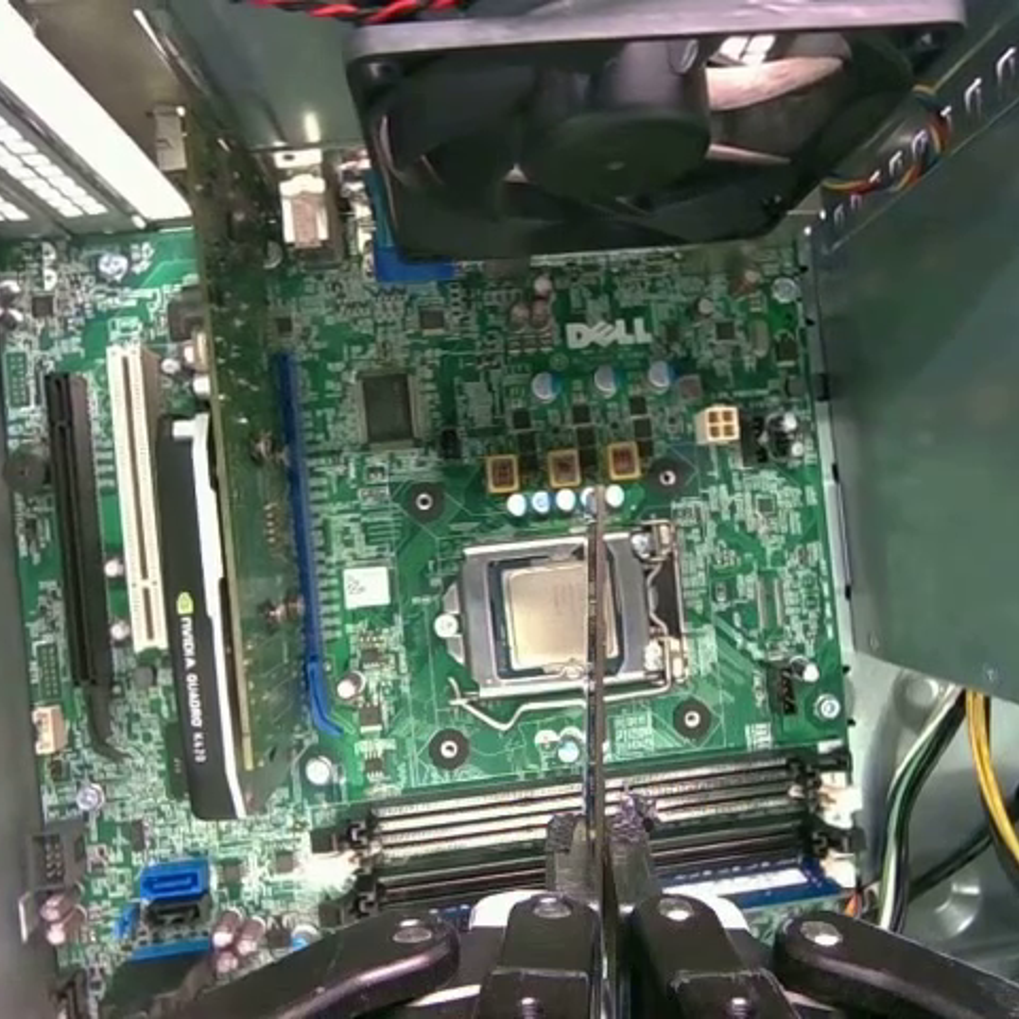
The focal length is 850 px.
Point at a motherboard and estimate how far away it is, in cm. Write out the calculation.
Position in the image: (315, 487)
Edge pixels: (23, 592), (827, 525)
Apparent size = √((827 − 23)² + (592 − 525)²) = 807 px
True size ≈ 24.4 cm
Depth = focal length × true size / apparent size = 850 × 24.4 / 807 = 25.7 cm
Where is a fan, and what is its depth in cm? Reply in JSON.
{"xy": [527, 136], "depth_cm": 15.7}
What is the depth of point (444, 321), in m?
0.257
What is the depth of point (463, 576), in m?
0.251
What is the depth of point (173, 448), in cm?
18.3
